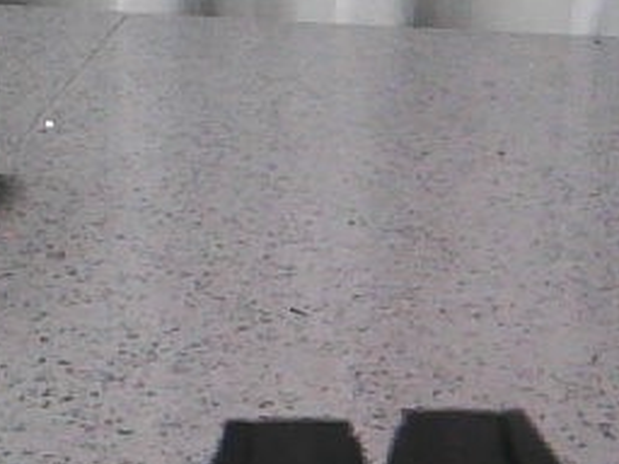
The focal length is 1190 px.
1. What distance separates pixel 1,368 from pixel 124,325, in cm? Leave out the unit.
4.0
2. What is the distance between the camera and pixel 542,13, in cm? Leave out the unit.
70.5
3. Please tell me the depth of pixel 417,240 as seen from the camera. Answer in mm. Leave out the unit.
415
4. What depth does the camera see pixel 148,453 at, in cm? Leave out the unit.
29.5
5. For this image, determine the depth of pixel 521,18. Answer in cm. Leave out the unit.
70.9
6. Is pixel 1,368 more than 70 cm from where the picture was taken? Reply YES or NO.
NO
